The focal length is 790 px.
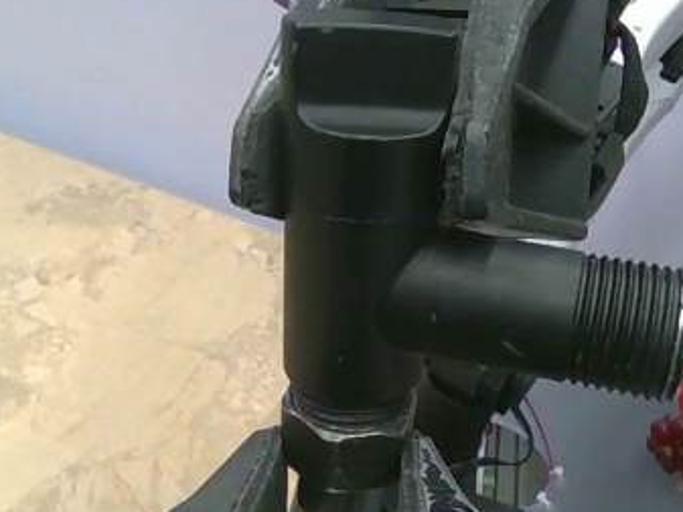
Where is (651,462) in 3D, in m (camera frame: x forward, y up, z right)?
(0.701, -0.190, 0.286)

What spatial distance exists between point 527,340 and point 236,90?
0.770 metres

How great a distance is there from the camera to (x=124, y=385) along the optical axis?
1.977 feet

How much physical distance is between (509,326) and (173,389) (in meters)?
0.534

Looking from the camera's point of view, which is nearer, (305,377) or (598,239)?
(305,377)

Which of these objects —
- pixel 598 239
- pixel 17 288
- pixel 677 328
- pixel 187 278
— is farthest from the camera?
pixel 598 239

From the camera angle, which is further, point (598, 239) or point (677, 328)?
point (598, 239)

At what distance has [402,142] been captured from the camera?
107 mm

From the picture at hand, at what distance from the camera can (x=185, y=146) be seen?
0.885m

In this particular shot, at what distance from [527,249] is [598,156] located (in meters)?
0.221

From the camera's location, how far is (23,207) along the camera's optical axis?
0.758 meters

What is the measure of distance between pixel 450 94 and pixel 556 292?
0.031 m

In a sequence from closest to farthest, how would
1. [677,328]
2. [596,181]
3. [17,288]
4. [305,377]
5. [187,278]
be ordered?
[677,328]
[305,377]
[596,181]
[17,288]
[187,278]

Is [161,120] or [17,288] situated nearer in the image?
[17,288]

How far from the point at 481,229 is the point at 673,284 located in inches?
1.13

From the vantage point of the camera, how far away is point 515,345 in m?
0.113

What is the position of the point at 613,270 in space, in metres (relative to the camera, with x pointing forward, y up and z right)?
(0.112, -0.002, 0.039)

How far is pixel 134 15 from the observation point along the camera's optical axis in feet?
2.730

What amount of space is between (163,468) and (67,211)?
326 mm

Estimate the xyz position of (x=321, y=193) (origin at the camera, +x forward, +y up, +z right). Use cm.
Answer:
(11.3, 0.9, -0.3)

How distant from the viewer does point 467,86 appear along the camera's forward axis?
0.116 meters

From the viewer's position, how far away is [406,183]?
0.362 feet

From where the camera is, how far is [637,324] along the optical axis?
0.107m
